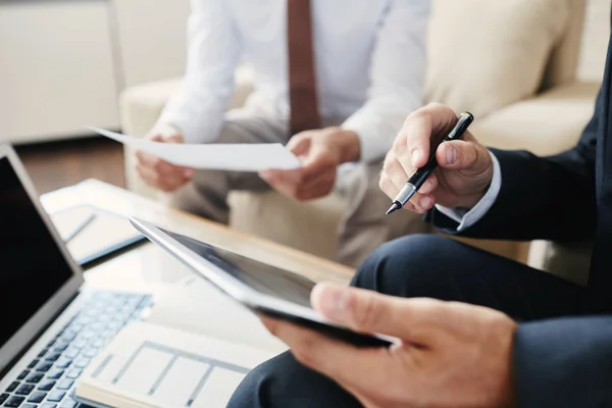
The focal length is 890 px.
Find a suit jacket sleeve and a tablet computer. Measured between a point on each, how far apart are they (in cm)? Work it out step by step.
Suit jacket sleeve: pixel (541, 194), depth ≈ 93.7 cm
Tablet computer: pixel (255, 284), depth ≈ 69.2 cm
Offset in the image plane ≈ 29.7 cm
Depth offset = 93.7 - 69.2 = 24.5 cm
Distance = sqrt(offset in the image plane^2 + depth offset^2) = sqrt(29.7^2 + 24.5^2) = 38.5 cm
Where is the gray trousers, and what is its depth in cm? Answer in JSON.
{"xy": [347, 185], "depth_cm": 137.7}
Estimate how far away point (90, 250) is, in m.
1.138
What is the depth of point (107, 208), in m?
1.268
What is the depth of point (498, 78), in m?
1.423
